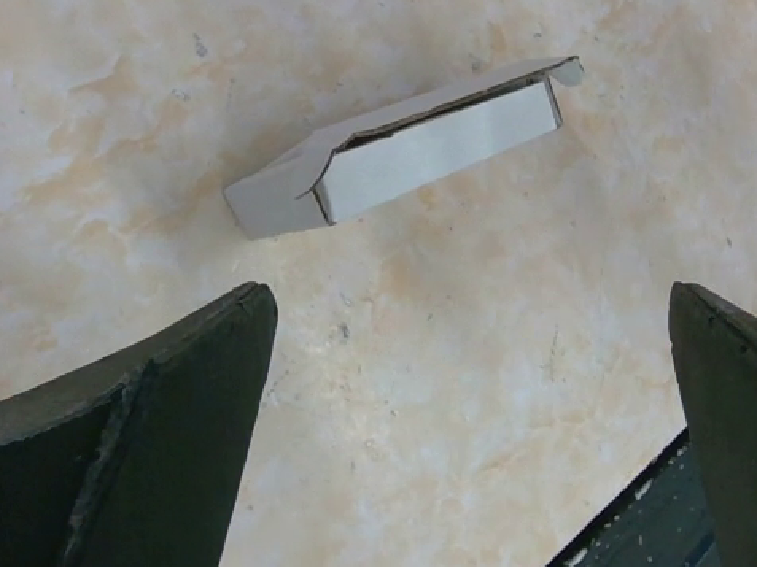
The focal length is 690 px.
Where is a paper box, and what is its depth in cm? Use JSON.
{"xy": [380, 154], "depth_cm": 25.6}
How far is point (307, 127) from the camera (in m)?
0.329
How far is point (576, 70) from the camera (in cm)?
30.1
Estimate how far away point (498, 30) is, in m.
0.413
